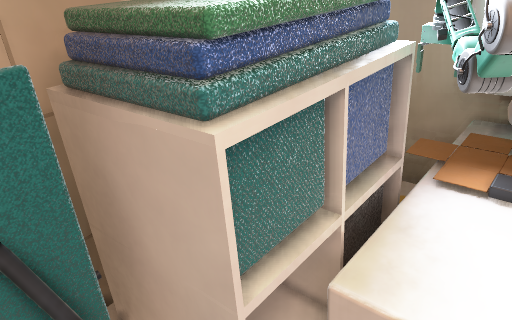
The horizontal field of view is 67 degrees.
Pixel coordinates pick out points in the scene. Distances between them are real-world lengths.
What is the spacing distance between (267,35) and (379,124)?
1.882ft

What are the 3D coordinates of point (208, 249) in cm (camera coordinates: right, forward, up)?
(-8.6, 70.3, -16.3)

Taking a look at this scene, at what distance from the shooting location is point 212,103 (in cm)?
60.4

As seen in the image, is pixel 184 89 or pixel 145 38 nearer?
pixel 184 89

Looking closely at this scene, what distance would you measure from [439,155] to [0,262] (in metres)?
1.311

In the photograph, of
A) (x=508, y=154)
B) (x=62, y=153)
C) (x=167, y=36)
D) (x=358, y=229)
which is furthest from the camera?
(x=508, y=154)

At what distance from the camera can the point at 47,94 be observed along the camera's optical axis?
101.2cm

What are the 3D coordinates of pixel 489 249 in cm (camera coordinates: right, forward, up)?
(57.0, 94.5, -21.9)

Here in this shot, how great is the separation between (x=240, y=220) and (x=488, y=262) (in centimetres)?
61.2

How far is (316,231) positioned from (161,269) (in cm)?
37.2

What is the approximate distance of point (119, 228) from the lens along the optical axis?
946mm

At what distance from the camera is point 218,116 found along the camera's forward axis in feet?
2.066

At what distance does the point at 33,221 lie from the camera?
0.584 m

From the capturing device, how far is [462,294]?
0.825 meters

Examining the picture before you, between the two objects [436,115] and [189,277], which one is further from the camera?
[436,115]

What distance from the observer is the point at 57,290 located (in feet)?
2.102

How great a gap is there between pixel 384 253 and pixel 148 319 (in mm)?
655

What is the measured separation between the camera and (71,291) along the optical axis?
661 mm

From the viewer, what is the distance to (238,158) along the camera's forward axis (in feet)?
2.242

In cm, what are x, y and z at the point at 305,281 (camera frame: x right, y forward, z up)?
(15.1, 118.0, -37.1)

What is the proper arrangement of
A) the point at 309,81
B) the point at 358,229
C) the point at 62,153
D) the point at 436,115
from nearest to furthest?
1. the point at 309,81
2. the point at 62,153
3. the point at 358,229
4. the point at 436,115

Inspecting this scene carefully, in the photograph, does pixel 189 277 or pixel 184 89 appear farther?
pixel 189 277

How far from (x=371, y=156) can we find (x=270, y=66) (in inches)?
22.62
